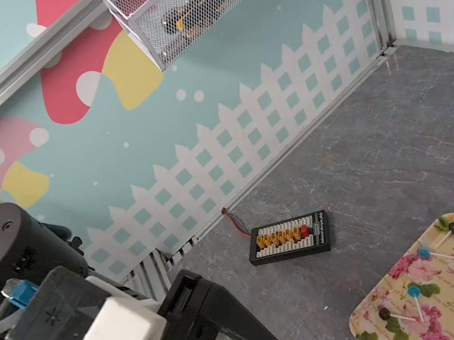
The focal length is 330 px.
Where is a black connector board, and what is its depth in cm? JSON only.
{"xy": [299, 236], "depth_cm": 56.0}
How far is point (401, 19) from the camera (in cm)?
74.8
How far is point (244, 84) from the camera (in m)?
0.70
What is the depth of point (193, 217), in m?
0.79
